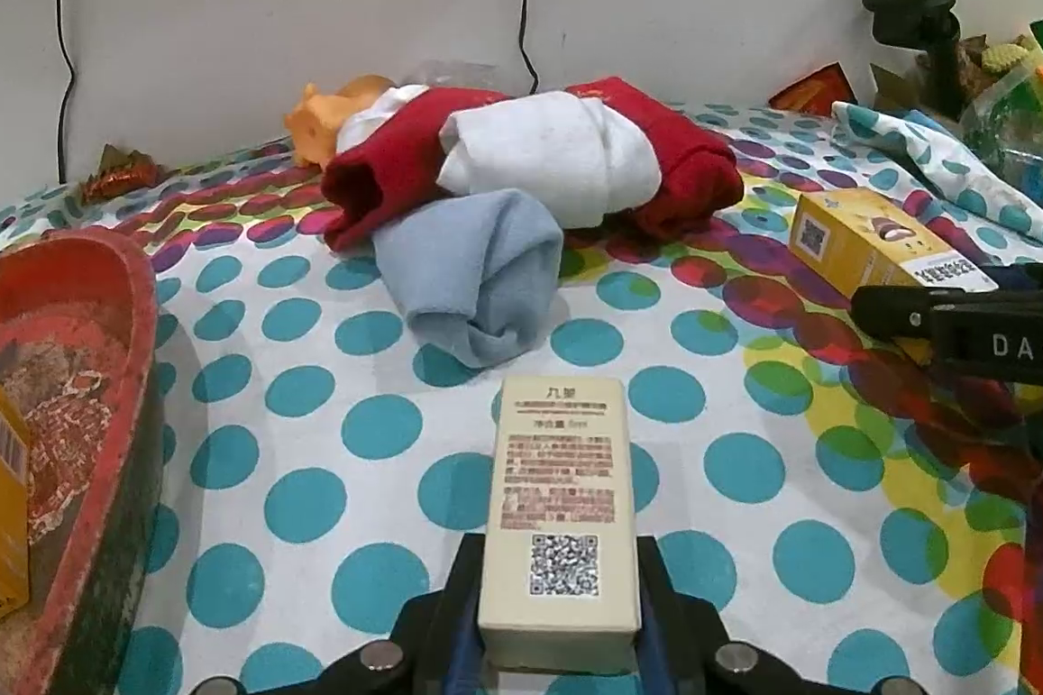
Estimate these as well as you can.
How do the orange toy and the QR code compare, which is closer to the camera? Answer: the QR code
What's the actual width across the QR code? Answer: roughly 12 mm
